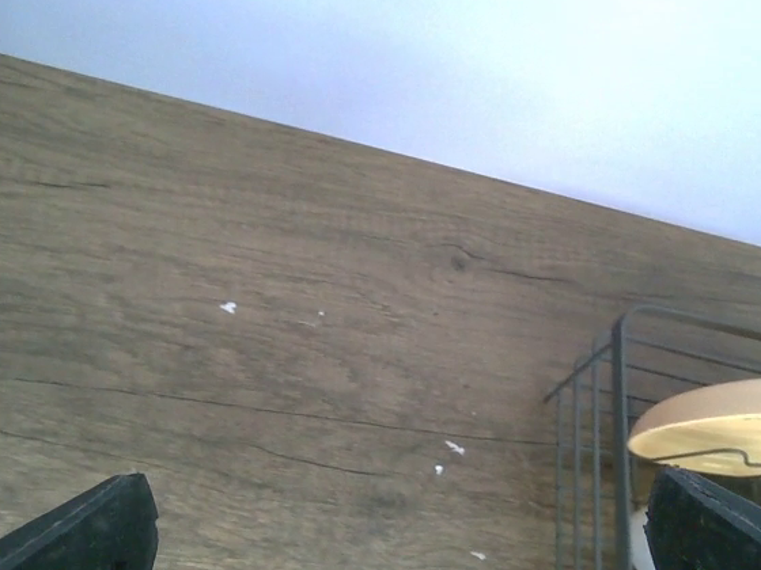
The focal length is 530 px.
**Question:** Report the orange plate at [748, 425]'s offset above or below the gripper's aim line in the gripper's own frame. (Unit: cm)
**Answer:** 10.0 down

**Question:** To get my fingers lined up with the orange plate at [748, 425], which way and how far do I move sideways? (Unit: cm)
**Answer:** 18.3 to the right

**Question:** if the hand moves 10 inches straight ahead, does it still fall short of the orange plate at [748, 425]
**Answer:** no

